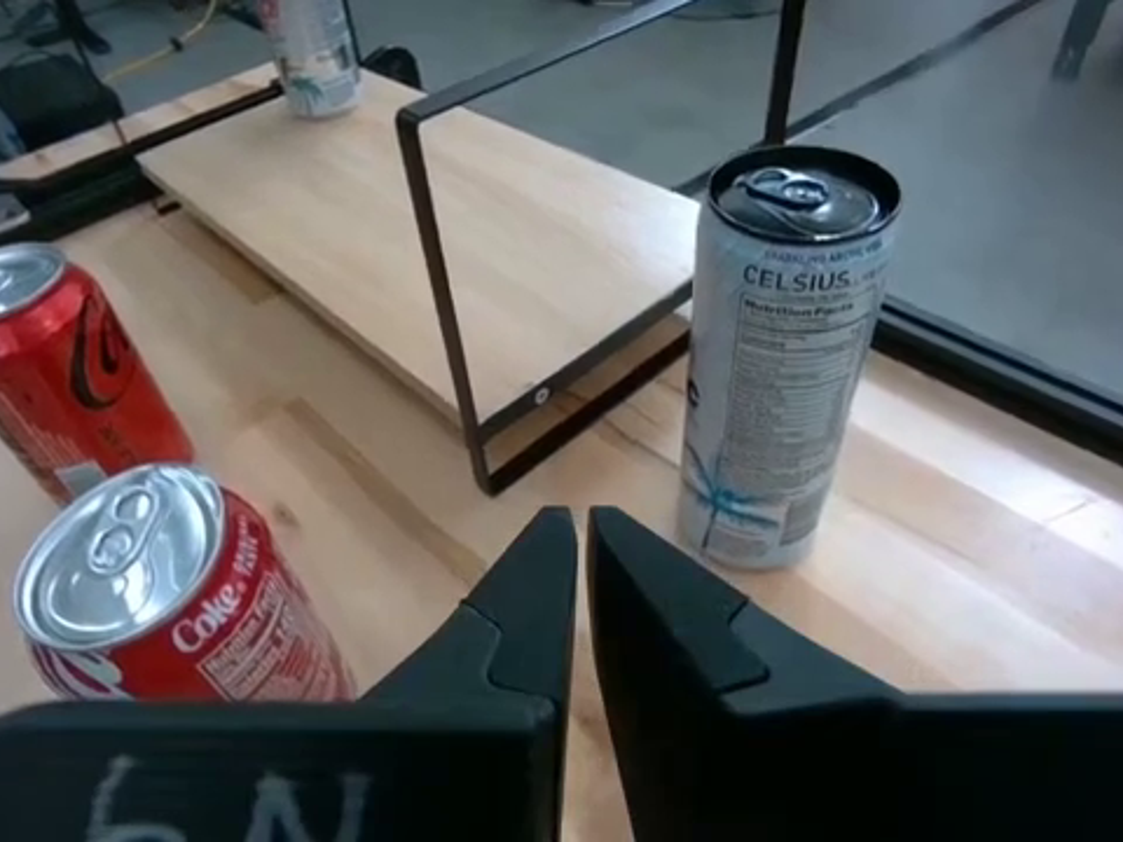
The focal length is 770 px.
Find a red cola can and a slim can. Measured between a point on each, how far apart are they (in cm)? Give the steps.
Red cola can: at (162, 604), depth: about 18.2 cm
Slim can: at (801, 199), depth: about 21.4 cm
Difference across the image: about 19.6 cm
Depth difference = 21.4 - 18.2 = 3.2 cm
Total distance = sqrt(difference across the image^2 + depth difference^2) = sqrt(19.6^2 + 3.2^2) = 19.9 cm
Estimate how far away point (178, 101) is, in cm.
75.2
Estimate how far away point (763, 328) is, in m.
0.220
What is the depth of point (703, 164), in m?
2.200
